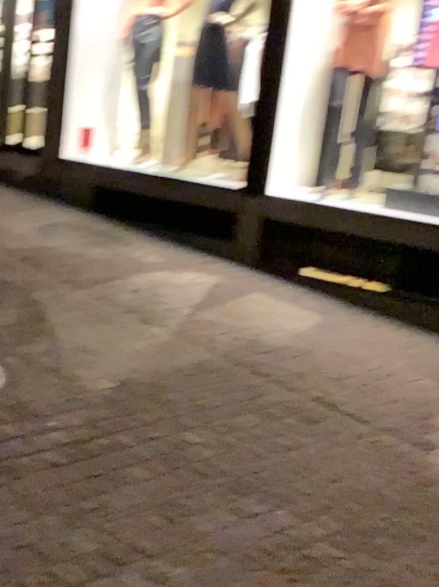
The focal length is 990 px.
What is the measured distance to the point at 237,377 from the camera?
16.0ft

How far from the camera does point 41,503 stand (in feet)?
9.81

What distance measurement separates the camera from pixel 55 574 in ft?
8.48

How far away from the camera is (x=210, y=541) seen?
3.05 meters

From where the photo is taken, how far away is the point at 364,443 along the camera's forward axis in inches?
174

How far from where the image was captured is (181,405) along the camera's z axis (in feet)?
14.0

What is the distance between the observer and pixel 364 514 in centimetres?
361
